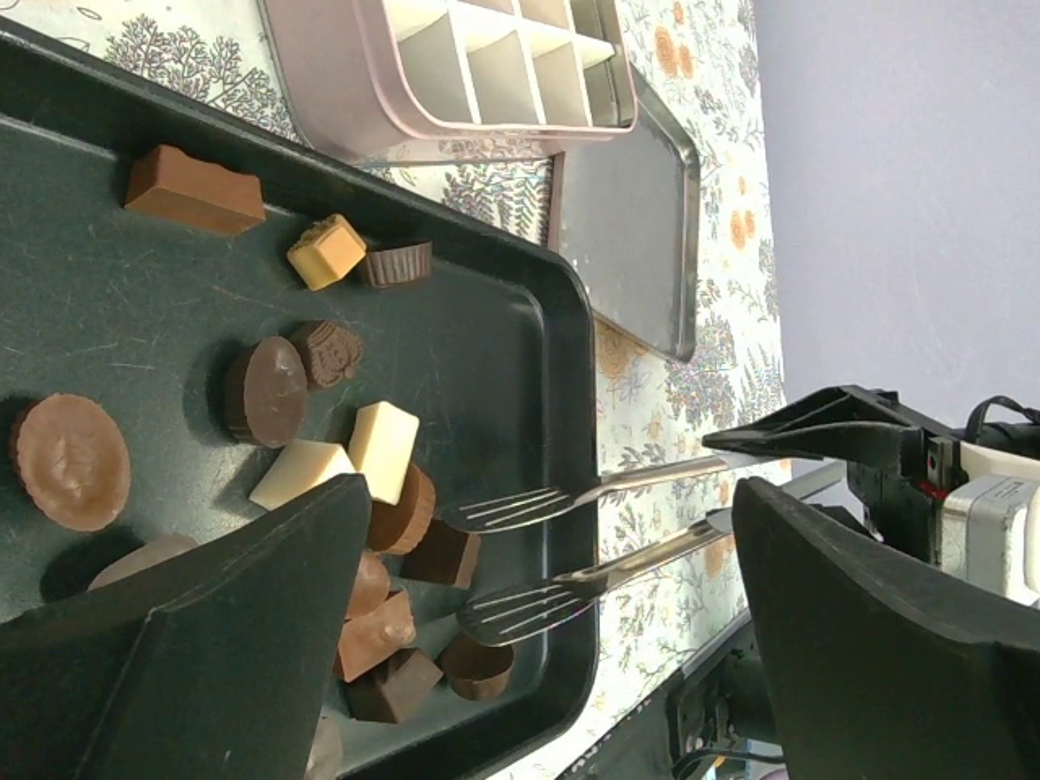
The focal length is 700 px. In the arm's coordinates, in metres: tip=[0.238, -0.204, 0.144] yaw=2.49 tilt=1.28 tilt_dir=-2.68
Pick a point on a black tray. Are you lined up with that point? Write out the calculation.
Black tray: pixel (114, 301)
Spot straight below the gripper: (203, 492)
Error right in the picture ≈ -0.033 m
Error up in the picture ≈ 0.055 m
Picture right, in the arm's axes = (cos(yaw), sin(yaw)) = (cos(2.49), sin(2.49)) = (-0.795, 0.606)
Picture up, in the arm's axes = (-sin(yaw), cos(yaw)) = (-0.606, -0.795)
Move = error right · picture right + error up · picture up = -0.033 · (-0.795, 0.606) + 0.055 · (-0.606, -0.795) = (-0.007, -0.064) m
Goal = tip + move = (0.238, -0.204) + (-0.007, -0.064) = (0.231, -0.268) m
Distance to move = √((-0.007)² + (-0.064)²) = 0.064 m
Lined up (within 0.02 m)? 0.064 ≥ 0.02, so no
